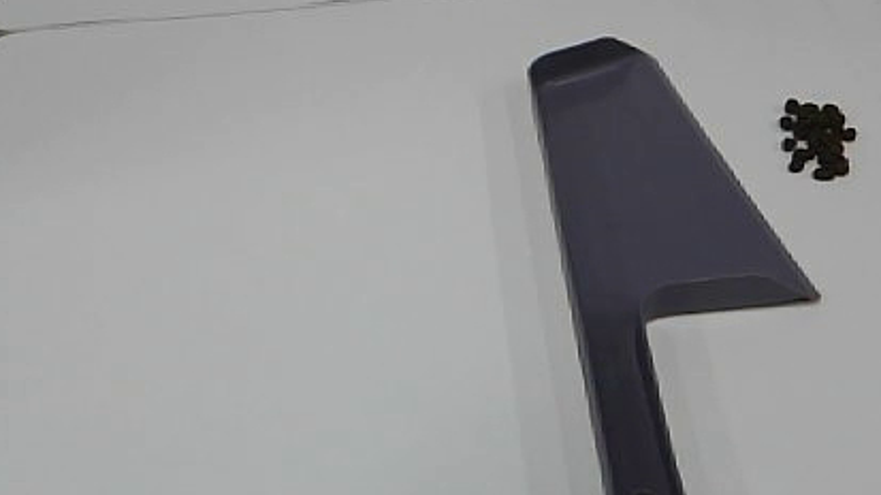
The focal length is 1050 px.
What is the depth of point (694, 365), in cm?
45.8
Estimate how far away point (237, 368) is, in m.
0.471
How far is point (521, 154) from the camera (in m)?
0.562
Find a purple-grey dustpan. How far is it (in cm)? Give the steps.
Location: (647, 225)
Opposite edges: (574, 322), (807, 279)
Apparent size = sqrt((807 - 574)^2 + (322 - 279)^2) = 237 px
Actual size: about 11.1 cm
Distance = focal length * actual size / apparent size = 1050 * 11.1 / 237 = 49.2 cm
